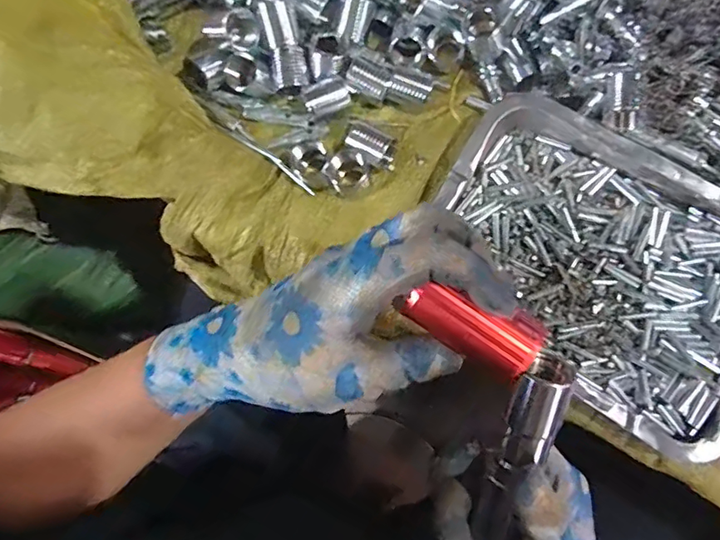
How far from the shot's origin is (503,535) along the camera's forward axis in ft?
0.857

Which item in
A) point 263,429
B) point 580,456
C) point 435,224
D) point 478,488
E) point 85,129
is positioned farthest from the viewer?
point 580,456

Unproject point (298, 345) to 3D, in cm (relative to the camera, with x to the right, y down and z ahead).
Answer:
(-2.5, 3.3, 23.2)

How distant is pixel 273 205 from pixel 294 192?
0.064 ft

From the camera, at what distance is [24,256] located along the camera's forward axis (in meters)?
0.801

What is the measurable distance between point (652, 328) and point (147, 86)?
397mm

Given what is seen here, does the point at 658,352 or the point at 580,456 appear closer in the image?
the point at 658,352

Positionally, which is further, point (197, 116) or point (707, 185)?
point (197, 116)

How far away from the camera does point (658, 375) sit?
0.340 meters

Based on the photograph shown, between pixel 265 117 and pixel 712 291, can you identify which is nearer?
pixel 712 291

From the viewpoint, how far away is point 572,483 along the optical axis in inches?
10.32

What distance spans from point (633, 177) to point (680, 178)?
0.103ft

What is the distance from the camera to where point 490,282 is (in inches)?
8.37

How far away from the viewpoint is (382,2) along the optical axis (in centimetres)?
41.0

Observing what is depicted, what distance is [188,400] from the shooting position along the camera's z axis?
26.9 centimetres

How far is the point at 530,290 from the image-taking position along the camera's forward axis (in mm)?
375

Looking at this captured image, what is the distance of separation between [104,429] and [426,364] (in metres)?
0.169

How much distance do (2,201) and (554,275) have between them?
654 millimetres

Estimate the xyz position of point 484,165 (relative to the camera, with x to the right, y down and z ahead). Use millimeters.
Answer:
(96, -79, 386)

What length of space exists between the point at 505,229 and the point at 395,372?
7.40 inches

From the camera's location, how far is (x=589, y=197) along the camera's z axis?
1.216 ft

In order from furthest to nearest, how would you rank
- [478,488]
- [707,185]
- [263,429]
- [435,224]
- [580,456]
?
1. [580,456]
2. [263,429]
3. [707,185]
4. [478,488]
5. [435,224]

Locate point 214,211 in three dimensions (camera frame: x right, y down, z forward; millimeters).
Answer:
(-106, -44, 409)
